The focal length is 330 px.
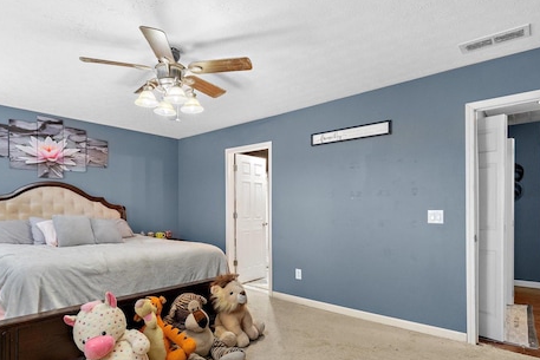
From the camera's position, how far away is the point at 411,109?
3.53 metres

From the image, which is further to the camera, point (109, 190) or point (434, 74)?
point (109, 190)

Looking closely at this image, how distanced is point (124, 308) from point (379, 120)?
3.07m

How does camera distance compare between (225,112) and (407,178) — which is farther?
(225,112)

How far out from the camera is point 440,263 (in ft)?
10.7

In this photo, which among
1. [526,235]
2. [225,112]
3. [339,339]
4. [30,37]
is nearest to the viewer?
[30,37]

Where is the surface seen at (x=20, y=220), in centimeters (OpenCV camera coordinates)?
(-298, 48, 358)

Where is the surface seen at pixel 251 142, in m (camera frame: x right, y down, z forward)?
(-0.30, -0.52, 4.80)

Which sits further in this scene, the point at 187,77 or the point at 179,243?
the point at 179,243

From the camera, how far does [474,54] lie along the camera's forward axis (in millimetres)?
3028

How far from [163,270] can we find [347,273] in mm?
2084

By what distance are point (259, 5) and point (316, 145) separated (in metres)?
2.22

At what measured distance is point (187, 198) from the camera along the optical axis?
5.56 meters

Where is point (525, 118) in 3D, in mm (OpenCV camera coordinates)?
(3542, -827, 5224)

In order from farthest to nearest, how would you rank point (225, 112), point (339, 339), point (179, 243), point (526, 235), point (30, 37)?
1. point (526, 235)
2. point (225, 112)
3. point (179, 243)
4. point (339, 339)
5. point (30, 37)

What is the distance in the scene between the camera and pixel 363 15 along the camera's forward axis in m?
2.37

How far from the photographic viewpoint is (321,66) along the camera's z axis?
3126 millimetres

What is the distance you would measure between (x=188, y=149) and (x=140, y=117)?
1.27 metres

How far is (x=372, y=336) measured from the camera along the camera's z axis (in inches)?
122

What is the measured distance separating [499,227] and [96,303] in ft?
11.3

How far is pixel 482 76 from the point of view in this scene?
3187 millimetres

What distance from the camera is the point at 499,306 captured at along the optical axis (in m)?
3.13

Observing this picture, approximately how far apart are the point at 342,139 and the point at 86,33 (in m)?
2.73
